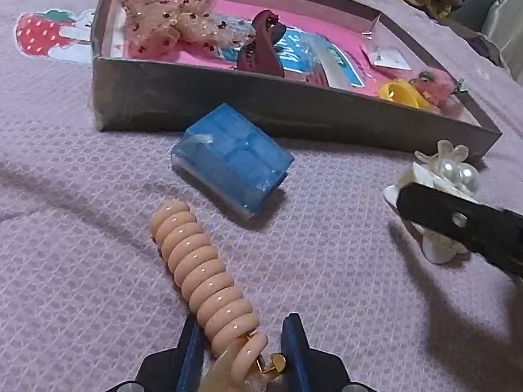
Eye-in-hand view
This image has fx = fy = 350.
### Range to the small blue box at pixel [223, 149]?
The small blue box at pixel [223, 149] sits 137 mm from the camera.

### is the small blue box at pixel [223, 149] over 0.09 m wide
nope

